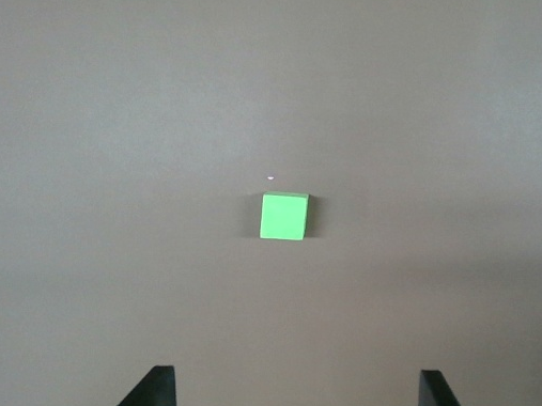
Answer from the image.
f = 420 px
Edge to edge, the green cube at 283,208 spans 2.4 in.
